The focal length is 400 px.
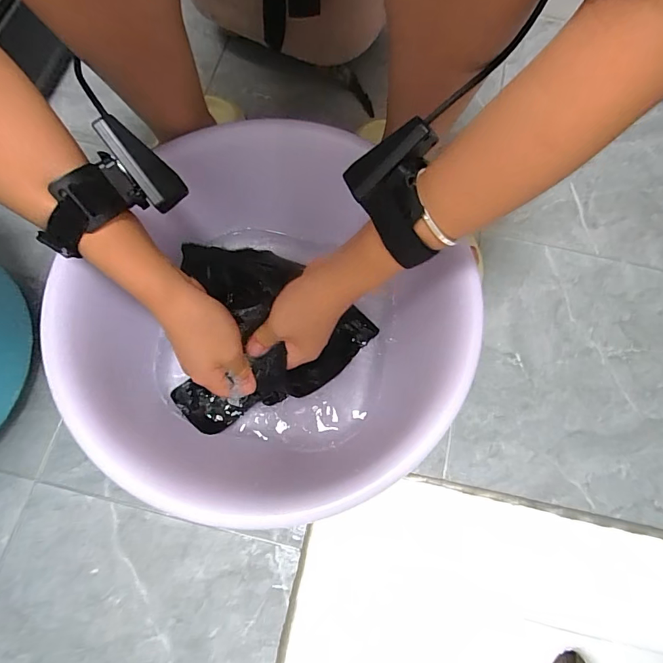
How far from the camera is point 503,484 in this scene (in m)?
0.419

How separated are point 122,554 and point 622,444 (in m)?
0.524

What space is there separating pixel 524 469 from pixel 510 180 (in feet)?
1.042

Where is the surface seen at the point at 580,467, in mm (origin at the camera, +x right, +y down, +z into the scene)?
(261, 143, 424)

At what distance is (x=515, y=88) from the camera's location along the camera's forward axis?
0.747ft

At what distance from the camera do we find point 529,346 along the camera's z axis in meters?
0.465

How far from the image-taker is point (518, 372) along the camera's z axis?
457mm

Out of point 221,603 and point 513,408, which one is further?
point 513,408

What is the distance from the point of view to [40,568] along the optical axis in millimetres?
384

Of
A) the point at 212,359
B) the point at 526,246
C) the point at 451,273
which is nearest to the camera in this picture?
the point at 212,359

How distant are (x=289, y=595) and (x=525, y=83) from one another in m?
0.443

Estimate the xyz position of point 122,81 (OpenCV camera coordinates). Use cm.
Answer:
(-16.2, -19.5, 31.7)

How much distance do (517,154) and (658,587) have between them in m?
0.481

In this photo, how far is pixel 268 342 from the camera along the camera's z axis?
1.159ft

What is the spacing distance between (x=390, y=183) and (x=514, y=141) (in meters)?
0.086

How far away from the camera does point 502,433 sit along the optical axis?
436 mm

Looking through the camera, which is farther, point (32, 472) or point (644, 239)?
point (644, 239)

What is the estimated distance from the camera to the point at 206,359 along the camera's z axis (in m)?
0.320

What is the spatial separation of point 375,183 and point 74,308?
0.270 meters

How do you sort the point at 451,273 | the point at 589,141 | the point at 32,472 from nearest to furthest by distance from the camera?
the point at 589,141 < the point at 451,273 < the point at 32,472

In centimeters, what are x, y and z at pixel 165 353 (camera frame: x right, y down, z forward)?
(-17.9, 2.4, 43.8)

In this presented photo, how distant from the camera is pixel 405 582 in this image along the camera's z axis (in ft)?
1.740

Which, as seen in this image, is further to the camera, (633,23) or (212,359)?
(212,359)
